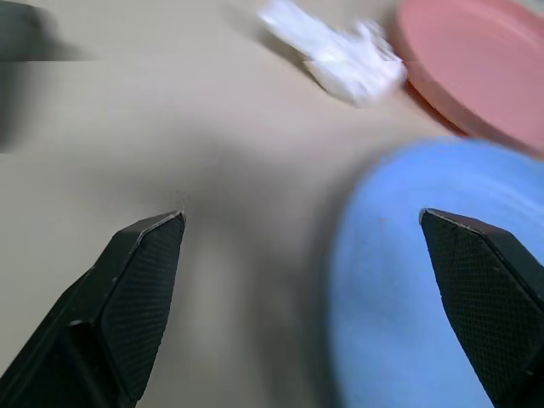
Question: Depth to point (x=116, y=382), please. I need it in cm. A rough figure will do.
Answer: 6 cm

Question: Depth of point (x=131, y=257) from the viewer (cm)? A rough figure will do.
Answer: 7 cm

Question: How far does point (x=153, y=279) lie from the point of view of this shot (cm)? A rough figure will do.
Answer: 8 cm

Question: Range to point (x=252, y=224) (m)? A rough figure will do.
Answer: 0.15 m

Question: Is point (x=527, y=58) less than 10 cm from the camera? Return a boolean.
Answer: false

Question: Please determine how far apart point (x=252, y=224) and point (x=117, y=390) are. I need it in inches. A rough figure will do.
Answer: 4 in

